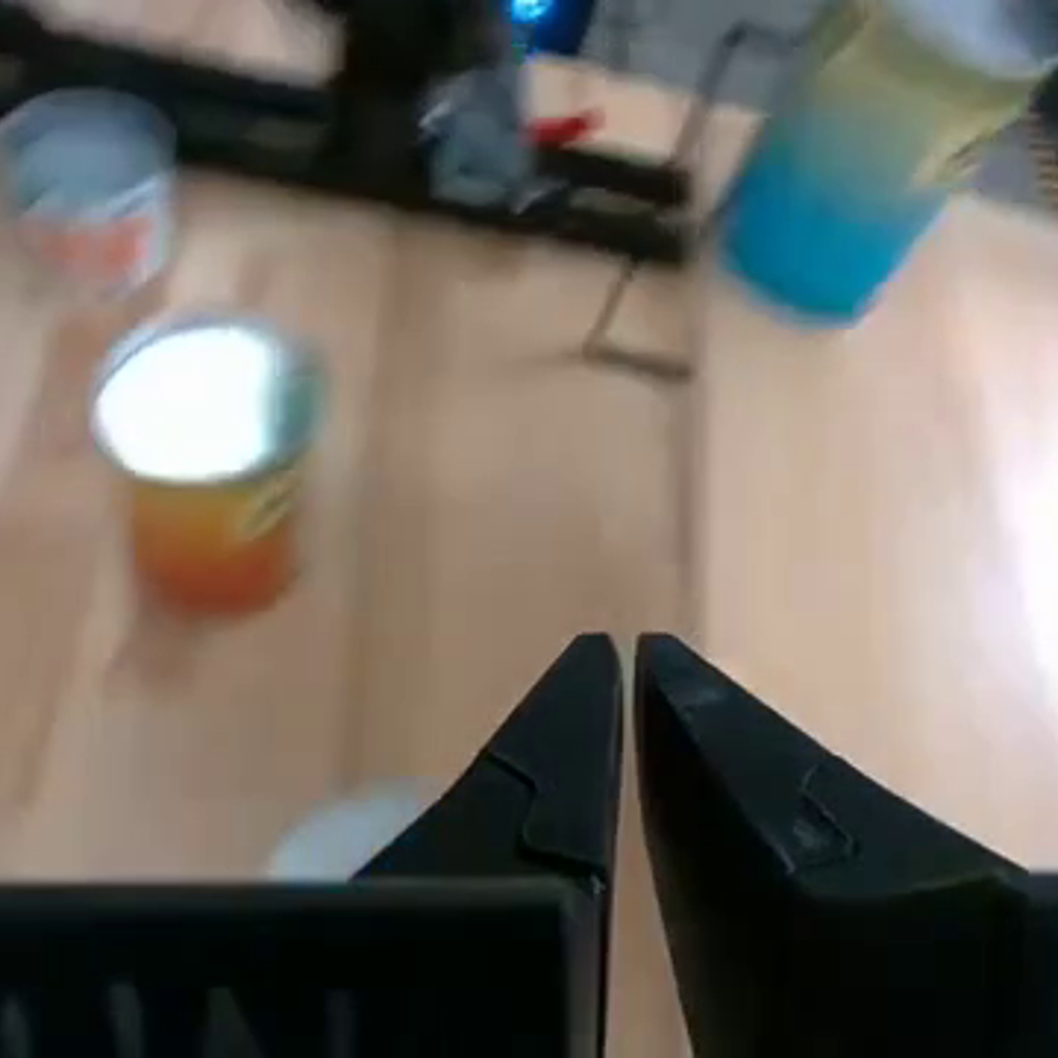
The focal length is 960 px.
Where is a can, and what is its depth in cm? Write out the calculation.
Location: (210, 392)
Edge pixels: (101, 447), (302, 476)
Apparent size = sqrt((302 - 101)**2 + (476 - 447)**2) = 203 px
Actual size ~ 5.9 cm
Depth = focal length * actual size / apparent size = 960 * 5.9 / 203 = 27.9 cm
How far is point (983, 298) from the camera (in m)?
0.36
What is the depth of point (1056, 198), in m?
2.58
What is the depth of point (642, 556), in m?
0.43
